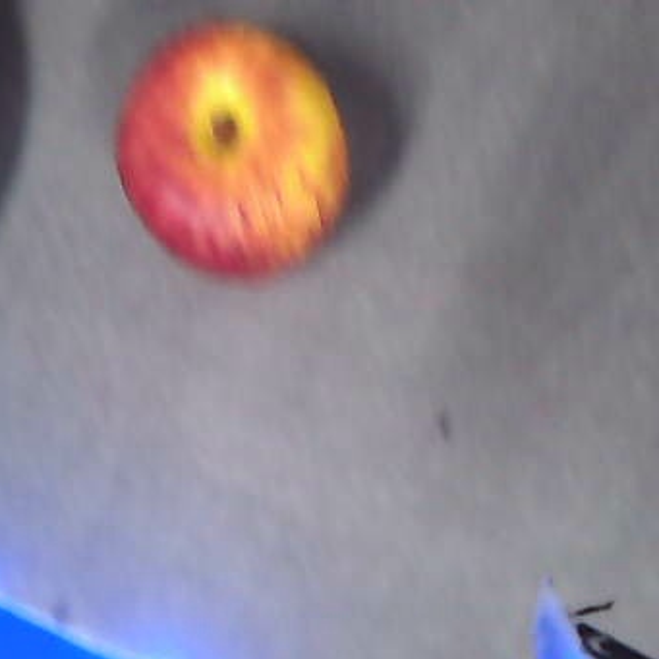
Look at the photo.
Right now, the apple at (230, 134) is 0.18 m from the gripper tips.
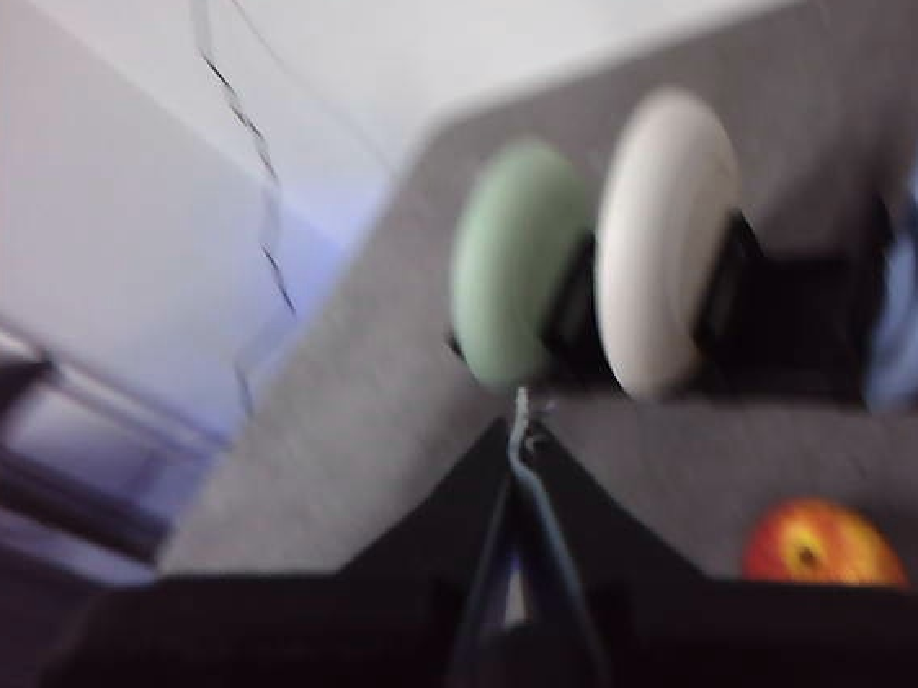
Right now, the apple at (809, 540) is 0.29 m from the gripper tips.
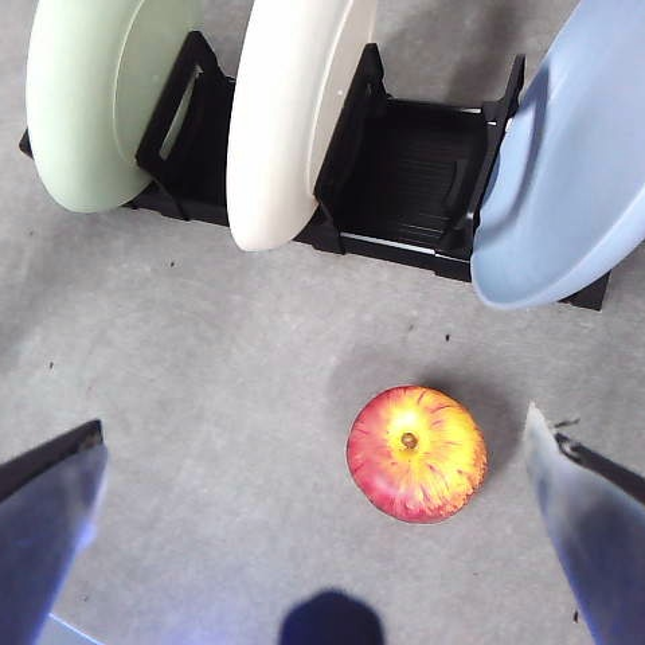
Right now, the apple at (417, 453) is 0.19 m from the gripper tips.
